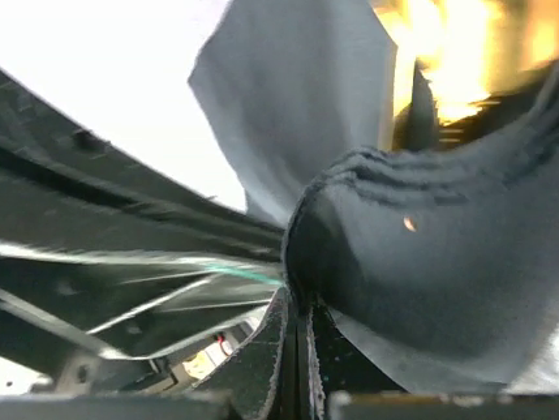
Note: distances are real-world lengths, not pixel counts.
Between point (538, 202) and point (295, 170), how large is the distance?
0.293 feet

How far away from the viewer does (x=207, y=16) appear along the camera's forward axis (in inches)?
6.95

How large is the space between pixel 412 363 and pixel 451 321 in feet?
0.080

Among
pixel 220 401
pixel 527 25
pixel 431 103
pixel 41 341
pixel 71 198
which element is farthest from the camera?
pixel 41 341

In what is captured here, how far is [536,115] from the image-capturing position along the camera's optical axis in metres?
0.078

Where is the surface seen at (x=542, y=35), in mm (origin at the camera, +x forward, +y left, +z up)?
(71, -37, 25)

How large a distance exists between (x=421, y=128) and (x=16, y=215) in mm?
99

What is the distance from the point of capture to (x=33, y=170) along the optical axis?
0.446 feet

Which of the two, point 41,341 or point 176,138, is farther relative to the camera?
point 176,138

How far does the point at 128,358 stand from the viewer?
0.174m

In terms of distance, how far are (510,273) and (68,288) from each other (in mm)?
125

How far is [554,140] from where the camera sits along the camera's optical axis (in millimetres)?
78

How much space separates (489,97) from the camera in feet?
0.274

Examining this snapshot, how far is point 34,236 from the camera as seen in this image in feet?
0.421

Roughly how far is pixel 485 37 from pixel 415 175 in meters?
0.034

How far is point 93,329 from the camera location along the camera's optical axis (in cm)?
16.0

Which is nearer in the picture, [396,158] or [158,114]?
[396,158]

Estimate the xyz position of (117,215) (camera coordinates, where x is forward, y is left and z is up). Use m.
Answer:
(0.139, 0.043, -0.002)

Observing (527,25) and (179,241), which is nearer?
(527,25)

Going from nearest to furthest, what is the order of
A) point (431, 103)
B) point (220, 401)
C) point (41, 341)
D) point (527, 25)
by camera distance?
point (220, 401)
point (527, 25)
point (431, 103)
point (41, 341)

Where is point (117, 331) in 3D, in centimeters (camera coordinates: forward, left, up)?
(17.1, 5.4, -4.1)

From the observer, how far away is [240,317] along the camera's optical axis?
168 mm

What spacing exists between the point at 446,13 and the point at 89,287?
0.131 m
